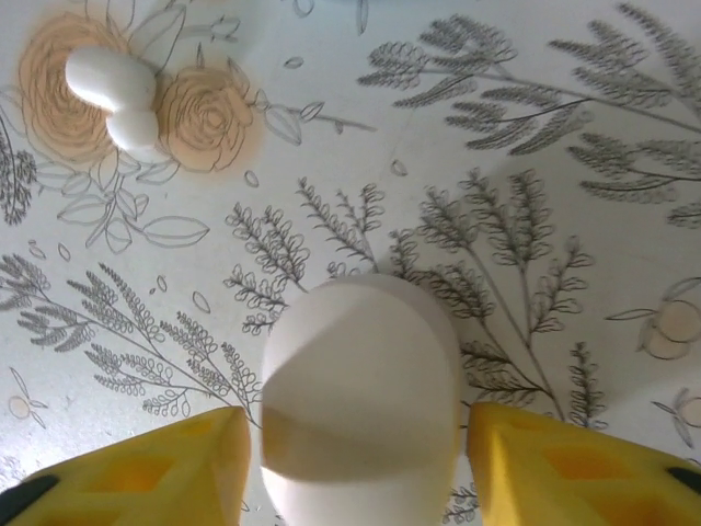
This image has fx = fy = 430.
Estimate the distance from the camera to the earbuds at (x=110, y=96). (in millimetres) 102 millimeters
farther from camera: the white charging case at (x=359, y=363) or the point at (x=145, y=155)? The point at (x=145, y=155)
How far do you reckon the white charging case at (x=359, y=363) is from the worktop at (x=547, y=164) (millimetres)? 58 millimeters
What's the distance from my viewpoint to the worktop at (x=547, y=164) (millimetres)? 92 millimeters
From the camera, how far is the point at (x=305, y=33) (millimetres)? 101 millimeters
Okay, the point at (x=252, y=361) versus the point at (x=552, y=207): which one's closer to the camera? The point at (x=552, y=207)
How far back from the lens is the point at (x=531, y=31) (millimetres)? 89 millimeters
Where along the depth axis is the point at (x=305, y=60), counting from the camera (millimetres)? 102 millimeters
